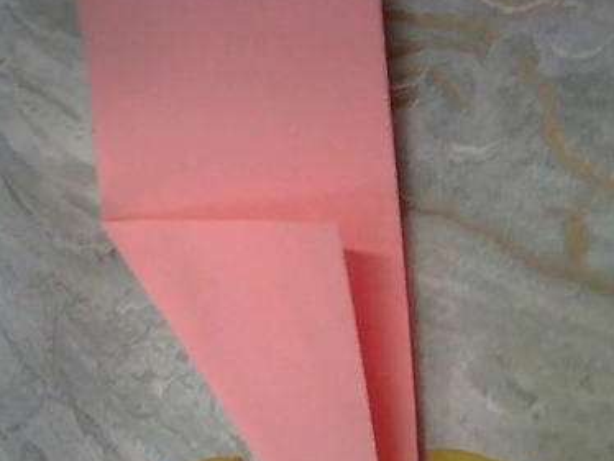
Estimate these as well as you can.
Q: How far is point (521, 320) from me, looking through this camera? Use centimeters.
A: 9.7 centimeters.
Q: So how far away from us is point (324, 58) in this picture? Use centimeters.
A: 11.7 centimeters.
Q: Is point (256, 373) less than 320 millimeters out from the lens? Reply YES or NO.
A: YES.
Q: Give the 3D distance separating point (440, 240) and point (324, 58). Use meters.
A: 0.040 meters.
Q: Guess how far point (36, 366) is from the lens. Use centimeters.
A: 22.7 centimeters.
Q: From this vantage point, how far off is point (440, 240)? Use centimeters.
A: 10.6 centimeters.
